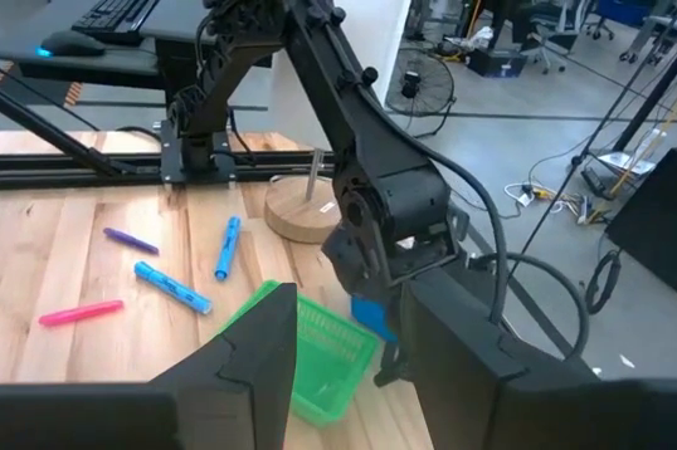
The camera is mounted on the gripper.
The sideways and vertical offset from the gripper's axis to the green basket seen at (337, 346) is 1.8 cm to the right and 24.7 cm down.
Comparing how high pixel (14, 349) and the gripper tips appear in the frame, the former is lower.
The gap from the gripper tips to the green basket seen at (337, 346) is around 39.7 cm.
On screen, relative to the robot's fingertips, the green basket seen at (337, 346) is lower.
